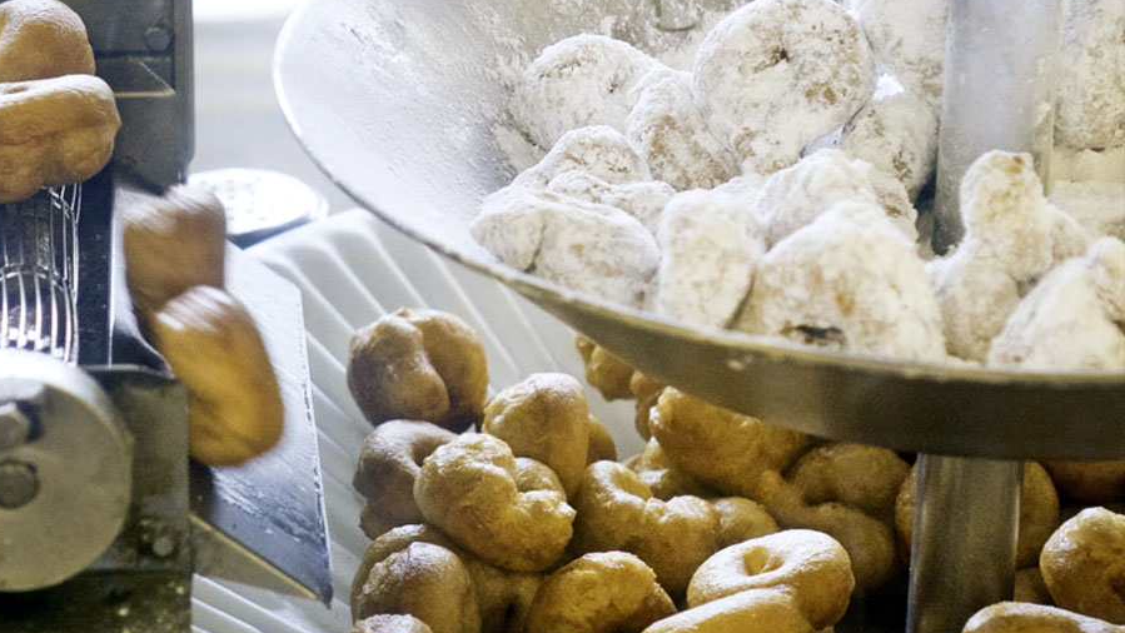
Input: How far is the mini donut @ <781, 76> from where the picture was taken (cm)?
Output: approximately 87.8 centimeters
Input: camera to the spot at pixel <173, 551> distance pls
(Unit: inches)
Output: approximately 32.9 inches
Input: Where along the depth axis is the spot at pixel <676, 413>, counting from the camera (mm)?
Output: approximately 1108 millimeters
